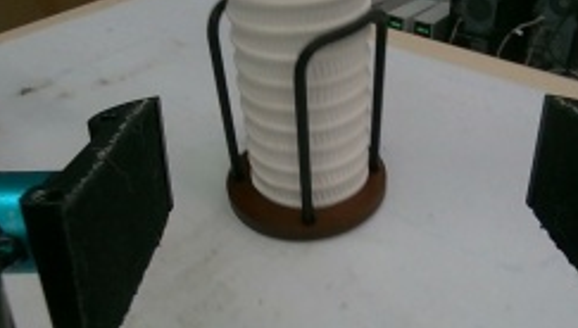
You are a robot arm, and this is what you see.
Input: Given the spot at (x=34, y=279) and the spot at (x=431, y=150), return the one farther from the camera.
Output: The spot at (x=431, y=150).
Input: distance from the spot at (x=250, y=110) to the spot at (x=362, y=265)?
Output: 0.109 m.
Input: Between the spot at (x=415, y=134) and the spot at (x=362, y=265), which is nearer the lens?
Output: The spot at (x=362, y=265).
